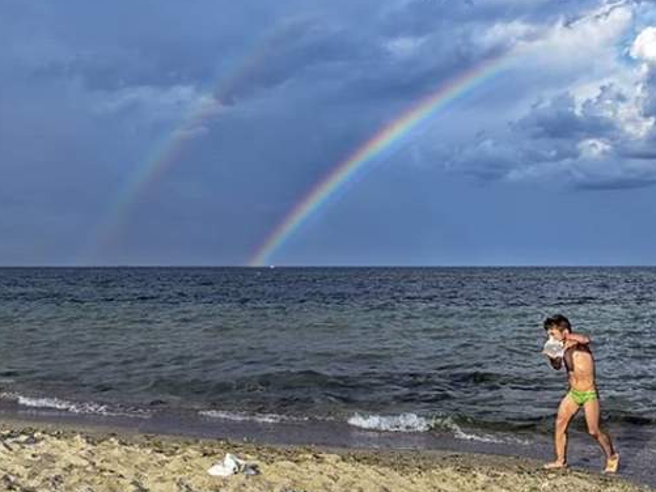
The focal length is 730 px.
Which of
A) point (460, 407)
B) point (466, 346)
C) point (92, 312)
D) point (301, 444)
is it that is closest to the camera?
point (301, 444)

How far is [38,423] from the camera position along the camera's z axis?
12998 mm

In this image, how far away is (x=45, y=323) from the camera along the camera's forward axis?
33058 mm

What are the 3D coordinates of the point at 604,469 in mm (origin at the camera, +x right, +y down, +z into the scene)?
(3842, 3106, 10034)

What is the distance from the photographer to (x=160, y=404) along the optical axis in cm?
1504

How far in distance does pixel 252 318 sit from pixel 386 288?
39.1 m

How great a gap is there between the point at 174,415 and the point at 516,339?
603 inches

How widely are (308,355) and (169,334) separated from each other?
8493 millimetres

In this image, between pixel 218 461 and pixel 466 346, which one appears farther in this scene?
pixel 466 346

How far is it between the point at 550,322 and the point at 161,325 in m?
25.1

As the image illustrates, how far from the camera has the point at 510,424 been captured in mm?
12874

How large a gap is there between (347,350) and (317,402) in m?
8.08

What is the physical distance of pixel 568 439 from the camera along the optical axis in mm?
11775

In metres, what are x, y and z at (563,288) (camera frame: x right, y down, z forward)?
(24.38, 4.42, 74.93)

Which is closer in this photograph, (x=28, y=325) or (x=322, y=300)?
(x=28, y=325)

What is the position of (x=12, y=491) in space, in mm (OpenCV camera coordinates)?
(-3133, 2439, 7210)

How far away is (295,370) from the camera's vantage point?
18634 millimetres

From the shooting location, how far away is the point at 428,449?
36.8 feet

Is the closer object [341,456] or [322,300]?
[341,456]

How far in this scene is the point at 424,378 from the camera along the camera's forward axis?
17592 mm

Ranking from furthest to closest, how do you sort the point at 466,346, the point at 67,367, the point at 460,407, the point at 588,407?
the point at 466,346, the point at 67,367, the point at 460,407, the point at 588,407

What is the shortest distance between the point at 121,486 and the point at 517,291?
62.8 metres

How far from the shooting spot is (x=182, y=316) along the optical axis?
37.2 metres
